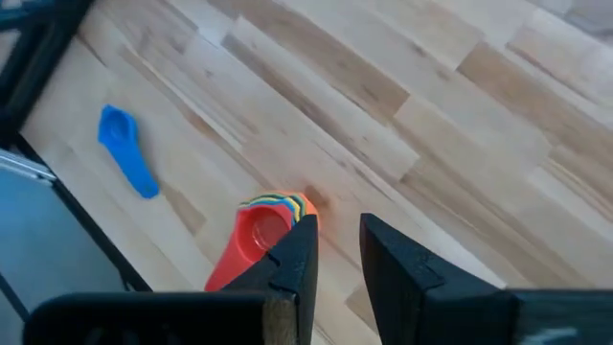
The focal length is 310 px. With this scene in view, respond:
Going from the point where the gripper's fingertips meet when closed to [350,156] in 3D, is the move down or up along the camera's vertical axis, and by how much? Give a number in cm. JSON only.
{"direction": "up", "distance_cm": 3.7}

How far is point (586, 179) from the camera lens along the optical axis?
0.930 feet

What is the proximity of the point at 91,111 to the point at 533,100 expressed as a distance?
1.849 ft

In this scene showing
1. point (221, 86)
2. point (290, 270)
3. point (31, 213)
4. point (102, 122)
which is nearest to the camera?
point (290, 270)

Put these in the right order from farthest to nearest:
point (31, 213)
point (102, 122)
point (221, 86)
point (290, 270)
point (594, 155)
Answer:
1. point (31, 213)
2. point (102, 122)
3. point (221, 86)
4. point (594, 155)
5. point (290, 270)

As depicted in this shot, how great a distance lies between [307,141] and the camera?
14.18 inches

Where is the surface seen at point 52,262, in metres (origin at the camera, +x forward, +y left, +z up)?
(0.483, 0.410, -0.140)

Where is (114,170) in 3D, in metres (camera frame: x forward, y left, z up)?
(0.443, 0.285, 0.005)

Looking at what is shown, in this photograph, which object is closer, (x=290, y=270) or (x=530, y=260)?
(x=290, y=270)

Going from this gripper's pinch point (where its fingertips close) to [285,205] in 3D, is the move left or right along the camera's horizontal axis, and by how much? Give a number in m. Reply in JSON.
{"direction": "left", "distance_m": 0.036}

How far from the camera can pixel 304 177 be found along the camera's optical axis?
1.186ft

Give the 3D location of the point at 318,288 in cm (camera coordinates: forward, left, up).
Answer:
(35.5, -0.7, -13.2)

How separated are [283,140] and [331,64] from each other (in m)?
0.103

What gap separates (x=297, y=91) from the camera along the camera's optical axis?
1.196 ft

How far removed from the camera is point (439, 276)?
6.3 cm

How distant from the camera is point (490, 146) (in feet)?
1.004

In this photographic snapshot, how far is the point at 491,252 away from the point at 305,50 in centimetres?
29.5

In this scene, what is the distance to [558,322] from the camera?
0.117 ft

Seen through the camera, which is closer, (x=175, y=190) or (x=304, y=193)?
(x=304, y=193)

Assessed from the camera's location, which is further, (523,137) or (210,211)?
(210,211)

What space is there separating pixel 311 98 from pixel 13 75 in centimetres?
47.8

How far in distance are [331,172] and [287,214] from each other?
8.4 cm

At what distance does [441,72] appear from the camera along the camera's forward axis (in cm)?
32.0

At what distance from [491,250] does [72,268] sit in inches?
22.54

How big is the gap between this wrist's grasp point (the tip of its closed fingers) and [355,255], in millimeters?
248

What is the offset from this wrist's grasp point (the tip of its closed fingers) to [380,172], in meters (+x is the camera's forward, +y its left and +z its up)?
(0.228, -0.064, 0.020)

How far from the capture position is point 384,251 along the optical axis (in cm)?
7.8
